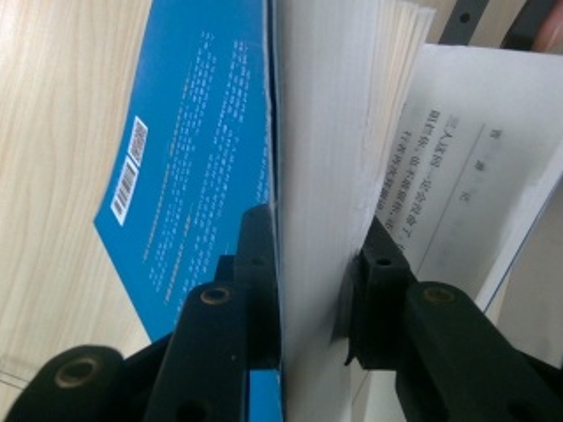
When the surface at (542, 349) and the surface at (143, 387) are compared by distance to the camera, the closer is the surface at (143, 387).
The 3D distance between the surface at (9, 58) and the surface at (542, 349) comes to 54 cm.
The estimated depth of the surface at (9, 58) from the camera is 31 cm.
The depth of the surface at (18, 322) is 30 cm.
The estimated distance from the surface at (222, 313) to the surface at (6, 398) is 35 cm.
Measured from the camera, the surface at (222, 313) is 7 cm away.
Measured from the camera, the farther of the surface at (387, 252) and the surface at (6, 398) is the surface at (6, 398).
